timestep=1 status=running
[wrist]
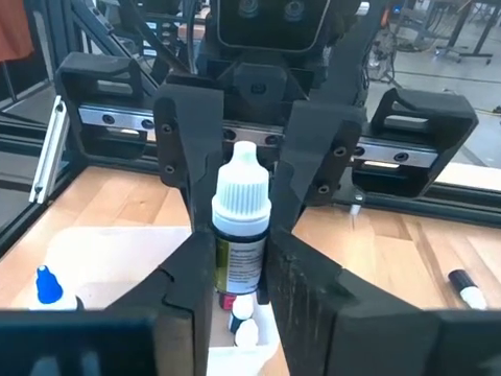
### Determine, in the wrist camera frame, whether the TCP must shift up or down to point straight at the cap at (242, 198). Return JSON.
{"answer": "up"}

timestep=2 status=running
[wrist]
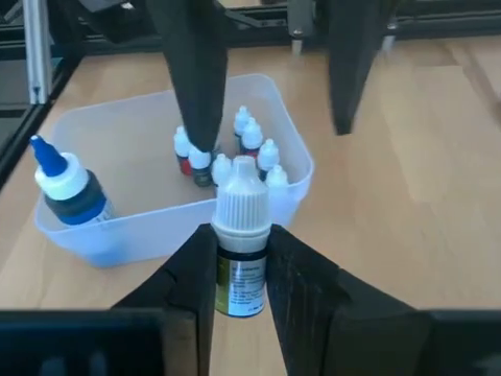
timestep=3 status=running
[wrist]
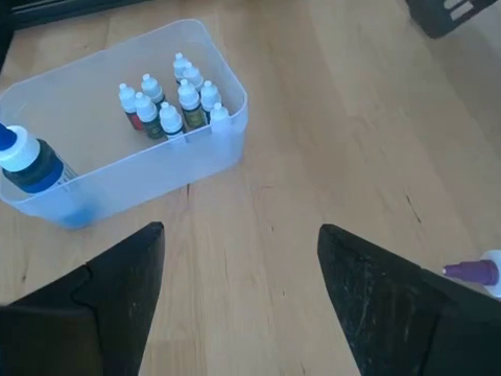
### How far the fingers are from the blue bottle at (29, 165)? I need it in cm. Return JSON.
{"answer_cm": 17.1}

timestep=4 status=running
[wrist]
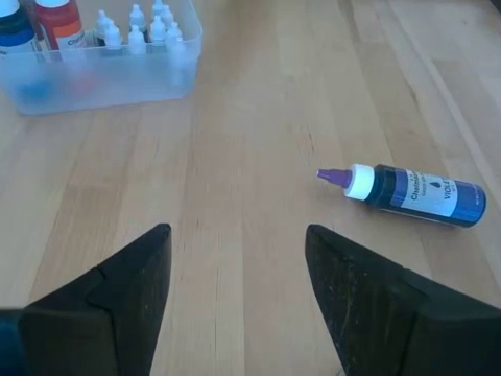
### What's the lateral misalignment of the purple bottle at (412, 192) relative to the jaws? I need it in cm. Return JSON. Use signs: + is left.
{"left_cm": -14.0}

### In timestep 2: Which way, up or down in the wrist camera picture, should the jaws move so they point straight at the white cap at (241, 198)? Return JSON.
{"answer": "up"}

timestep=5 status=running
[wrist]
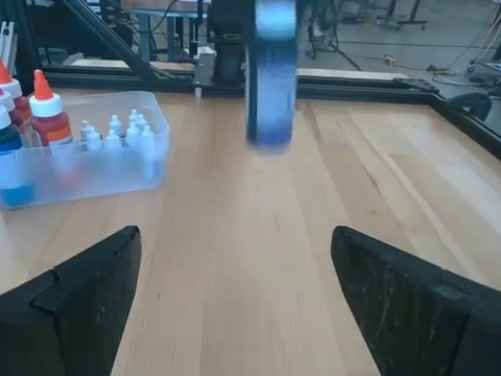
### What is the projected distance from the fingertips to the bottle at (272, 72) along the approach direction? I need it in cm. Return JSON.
{"answer_cm": 13.3}

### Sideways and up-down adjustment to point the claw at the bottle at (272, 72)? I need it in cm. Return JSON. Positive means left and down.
{"left_cm": -2.9, "down_cm": -4.9}

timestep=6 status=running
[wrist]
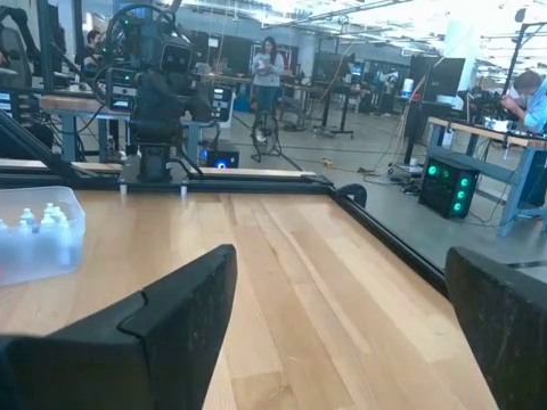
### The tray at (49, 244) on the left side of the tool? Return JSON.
{"answer": true}

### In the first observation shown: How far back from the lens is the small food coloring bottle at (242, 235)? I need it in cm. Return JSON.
{"answer_cm": 9.7}

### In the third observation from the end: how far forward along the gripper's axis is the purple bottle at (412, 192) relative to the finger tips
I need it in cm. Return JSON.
{"answer_cm": 13.7}

